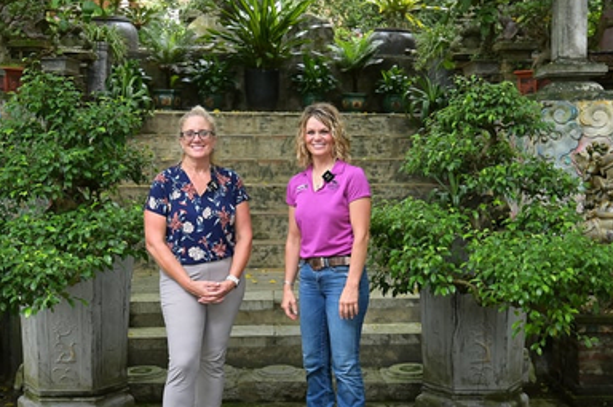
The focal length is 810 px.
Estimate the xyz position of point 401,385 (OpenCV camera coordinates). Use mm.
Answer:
(555, 1068, 4802)

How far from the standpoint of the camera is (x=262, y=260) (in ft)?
21.0

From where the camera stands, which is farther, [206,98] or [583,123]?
[206,98]

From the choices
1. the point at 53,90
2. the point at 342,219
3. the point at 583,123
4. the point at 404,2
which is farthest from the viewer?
the point at 404,2

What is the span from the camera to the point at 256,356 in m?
5.06

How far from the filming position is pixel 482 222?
4611 mm

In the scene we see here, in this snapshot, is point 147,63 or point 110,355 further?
point 147,63

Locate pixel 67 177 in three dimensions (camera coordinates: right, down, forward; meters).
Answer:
(-1.22, -0.13, 4.08)

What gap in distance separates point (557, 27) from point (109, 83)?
4420mm

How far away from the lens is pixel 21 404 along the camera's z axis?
438 centimetres

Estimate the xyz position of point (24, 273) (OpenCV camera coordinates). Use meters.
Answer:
(-1.32, 0.33, 3.74)

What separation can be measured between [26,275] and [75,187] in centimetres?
72

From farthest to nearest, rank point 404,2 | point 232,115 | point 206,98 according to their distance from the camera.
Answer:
point 404,2, point 206,98, point 232,115

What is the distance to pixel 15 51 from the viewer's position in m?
7.18

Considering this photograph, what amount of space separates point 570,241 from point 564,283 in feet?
0.87

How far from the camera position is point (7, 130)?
4176 mm

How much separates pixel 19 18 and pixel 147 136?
1621 millimetres

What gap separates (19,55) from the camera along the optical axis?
7195 millimetres

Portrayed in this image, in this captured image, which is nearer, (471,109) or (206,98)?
(471,109)

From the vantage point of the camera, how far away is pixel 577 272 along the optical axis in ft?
12.6

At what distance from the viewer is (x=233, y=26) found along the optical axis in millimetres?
9684

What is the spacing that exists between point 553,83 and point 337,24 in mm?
11780

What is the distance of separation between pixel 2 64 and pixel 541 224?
4.66m
